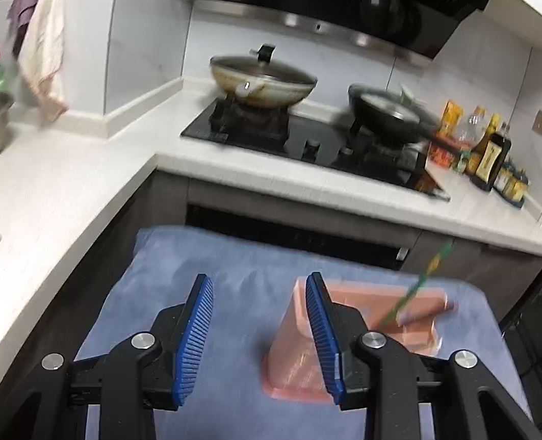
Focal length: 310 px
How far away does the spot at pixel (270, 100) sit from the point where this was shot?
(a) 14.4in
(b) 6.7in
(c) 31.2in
c
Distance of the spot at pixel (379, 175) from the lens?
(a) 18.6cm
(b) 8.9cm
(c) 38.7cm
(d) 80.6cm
d
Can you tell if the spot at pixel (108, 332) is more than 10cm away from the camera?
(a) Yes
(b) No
a
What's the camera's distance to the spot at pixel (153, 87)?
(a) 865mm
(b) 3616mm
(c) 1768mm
a
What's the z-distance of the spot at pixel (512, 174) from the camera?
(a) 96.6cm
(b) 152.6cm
a
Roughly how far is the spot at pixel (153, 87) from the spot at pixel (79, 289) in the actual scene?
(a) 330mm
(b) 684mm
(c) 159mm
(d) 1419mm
b
